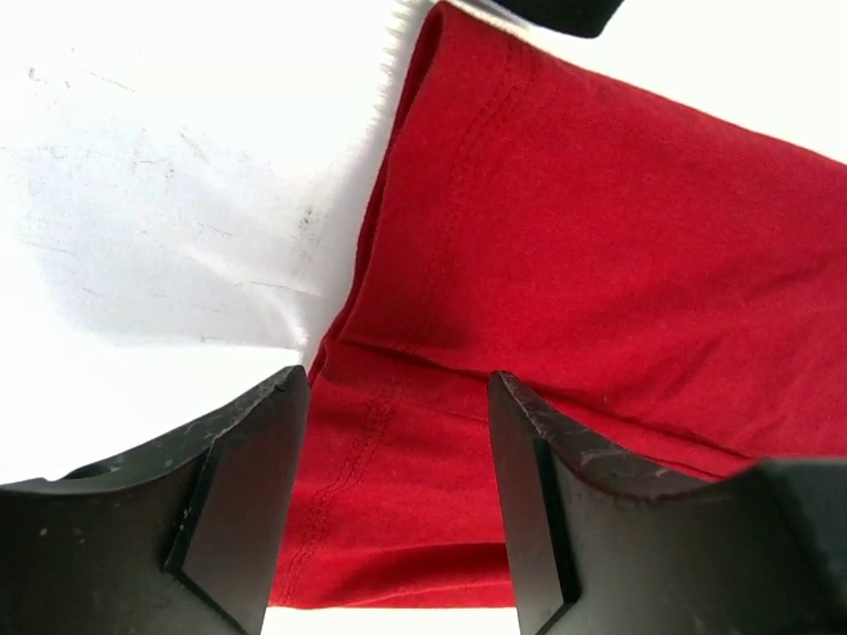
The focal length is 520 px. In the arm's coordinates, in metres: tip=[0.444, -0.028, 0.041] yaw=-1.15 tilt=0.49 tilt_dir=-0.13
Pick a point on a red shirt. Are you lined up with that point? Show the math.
Red shirt: pixel (582, 225)
Spot straight below the gripper: (383, 354)
Gap right in the image ≈ 0.062 m
Gap up in the image ≈ 0.037 m
Image right, in the arm's axes = (cos(yaw), sin(yaw)) = (cos(-1.15), sin(-1.15)) = (0.408, -0.913)
Image up, in the arm's axes = (-sin(yaw), cos(yaw)) = (0.913, 0.408)
Move = gap right * image right + gap up * image up = 0.062 * (0.408, -0.913) + 0.037 * (0.913, 0.408) = (0.059, -0.042) m
Goal = tip + move = (0.444, -0.028) + (0.059, -0.042) = (0.503, -0.070) m
Distance to move = sqrt(0.059^2 + (-0.042)^2) = 0.072 m
Lined up (within 0.02 m)? 0.072 >= 0.02, so no
